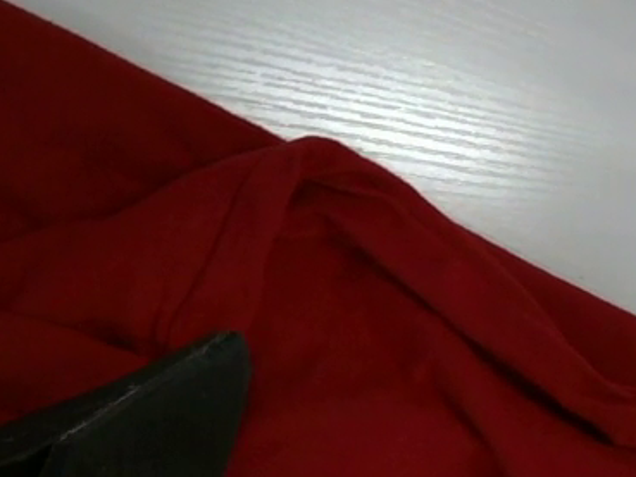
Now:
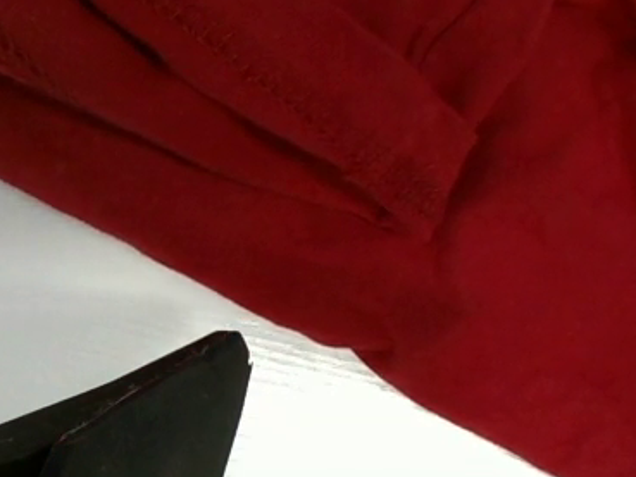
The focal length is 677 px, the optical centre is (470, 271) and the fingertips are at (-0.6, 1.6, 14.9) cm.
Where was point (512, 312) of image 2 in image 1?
out of view
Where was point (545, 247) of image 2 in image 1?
[326, 438]
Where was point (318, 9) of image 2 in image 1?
[55, 340]
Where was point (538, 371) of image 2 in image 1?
out of view
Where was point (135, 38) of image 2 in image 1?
out of view
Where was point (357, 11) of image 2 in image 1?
[97, 320]
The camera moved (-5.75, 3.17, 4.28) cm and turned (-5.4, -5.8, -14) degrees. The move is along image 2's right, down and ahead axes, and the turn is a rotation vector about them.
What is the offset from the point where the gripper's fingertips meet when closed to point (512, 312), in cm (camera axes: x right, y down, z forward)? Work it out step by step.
Same point in image 1: out of view, so can't triangulate
Estimated depth ≈ 20.4 cm
Right of the camera = (x − centre x) × depth / focal length = (512 − 470) × 20.4 / 677 = 1.3 cm
Down from the camera = (y − centre y) × depth / focal length = (312 − 271) × 20.4 / 677 = 1.2 cm
From the fingertips = (right, down, depth) − fingertips = (1.3, 1.2, 20.4) − (-0.6, 1.6, 14.9) = (1.9, -0.4, 5.5) cm
Between the fingers? no
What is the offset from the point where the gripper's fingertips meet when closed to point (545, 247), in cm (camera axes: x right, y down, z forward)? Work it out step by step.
Same point in image 1: (326, 438)
Lens distortion: small
With the camera's turn undone = (326, 438) rotated by (5.4, 5.8, 14) degrees = (370, 340)
Shift in x = 370 − 545 = -175 px
Pixels from centre = 370 − 470 = -100 px
Depth = (focal length × move right − pixels from centre × move ahead) / shift = (677 × (-5.75) − (-100) × 4.28) / (-175) = (-3892.75 − (-428)) / (-175) = -3464.75 / (-175) = 19.8 cm
Right of the camera = (x − centre x) × depth / focal length = (545 − 470) × 19.8 / 677 = 2.2 cm
Down from the camera = (y − centre y) × depth / focal length = (247 − 271) × 19.8 / 677 = -0.7 cm
From the fingertips = (right, down, depth) − fingertips = (2.2, -0.7, 19.8) − (-0.6, 1.6, 14.9) = (2.8, -2.3, 4.9) cm
Between the fingers? no
